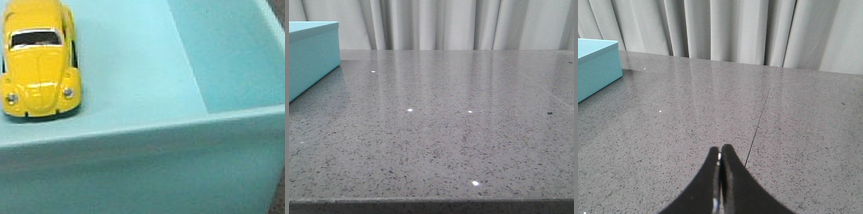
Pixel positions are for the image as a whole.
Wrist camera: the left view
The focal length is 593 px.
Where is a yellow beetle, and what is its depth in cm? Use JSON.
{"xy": [38, 54], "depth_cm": 34.0}
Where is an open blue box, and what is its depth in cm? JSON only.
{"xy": [29, 194], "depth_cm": 21.3}
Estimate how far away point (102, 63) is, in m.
0.388
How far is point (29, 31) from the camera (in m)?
0.347
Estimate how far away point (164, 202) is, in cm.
23.4
